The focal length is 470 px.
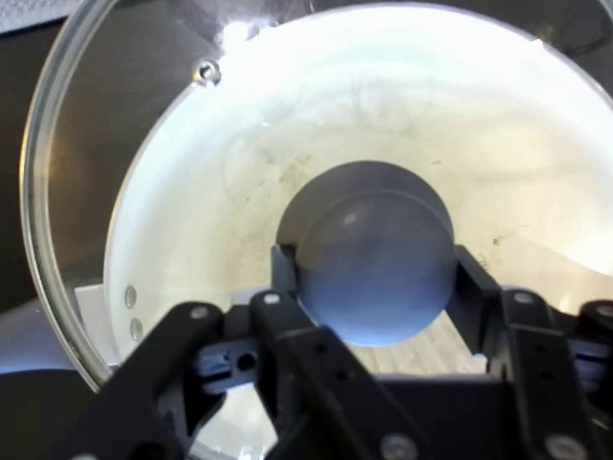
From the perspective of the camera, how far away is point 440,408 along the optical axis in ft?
0.297

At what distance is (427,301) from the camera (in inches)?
5.98

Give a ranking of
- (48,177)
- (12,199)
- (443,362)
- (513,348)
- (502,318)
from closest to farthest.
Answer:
(513,348)
(502,318)
(48,177)
(443,362)
(12,199)

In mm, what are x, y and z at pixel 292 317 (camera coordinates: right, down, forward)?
(-3, 22, 116)

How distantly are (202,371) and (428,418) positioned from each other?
5.3 cm

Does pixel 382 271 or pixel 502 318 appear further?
pixel 382 271

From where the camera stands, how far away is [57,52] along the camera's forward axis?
174 millimetres

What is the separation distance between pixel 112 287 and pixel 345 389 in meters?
0.150

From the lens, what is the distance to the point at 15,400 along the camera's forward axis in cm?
31.0

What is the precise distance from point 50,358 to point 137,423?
203mm

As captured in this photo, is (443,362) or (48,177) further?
(443,362)

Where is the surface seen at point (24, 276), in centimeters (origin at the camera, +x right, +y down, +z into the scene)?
(-18.3, 3.0, 29.6)

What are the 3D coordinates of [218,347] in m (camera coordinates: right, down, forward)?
(-0.021, 0.028, 0.112)

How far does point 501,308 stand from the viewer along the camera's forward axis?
12.7cm

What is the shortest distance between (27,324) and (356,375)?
22.1 centimetres

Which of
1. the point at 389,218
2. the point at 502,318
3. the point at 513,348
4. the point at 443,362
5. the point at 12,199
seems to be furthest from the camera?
the point at 12,199

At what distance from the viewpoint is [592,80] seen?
0.621 ft

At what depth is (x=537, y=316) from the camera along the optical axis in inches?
4.75

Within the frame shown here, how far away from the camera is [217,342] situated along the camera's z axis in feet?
0.369

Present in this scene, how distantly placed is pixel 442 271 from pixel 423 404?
6.7 cm

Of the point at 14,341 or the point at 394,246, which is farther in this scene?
the point at 14,341

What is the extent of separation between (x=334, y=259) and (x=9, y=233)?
24.5cm

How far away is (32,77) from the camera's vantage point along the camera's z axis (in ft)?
0.907
